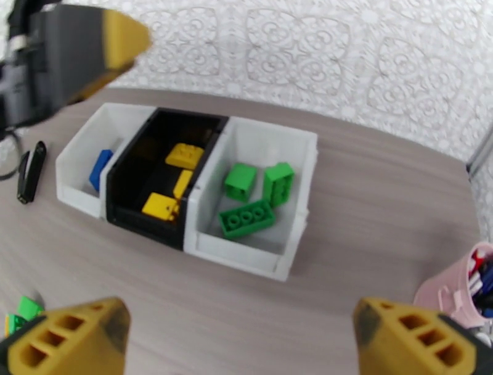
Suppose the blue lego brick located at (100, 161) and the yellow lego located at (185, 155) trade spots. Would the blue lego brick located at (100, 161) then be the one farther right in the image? Yes
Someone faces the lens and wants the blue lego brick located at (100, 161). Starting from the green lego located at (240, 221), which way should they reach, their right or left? Right
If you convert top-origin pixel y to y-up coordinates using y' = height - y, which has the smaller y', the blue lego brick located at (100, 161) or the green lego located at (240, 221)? The green lego
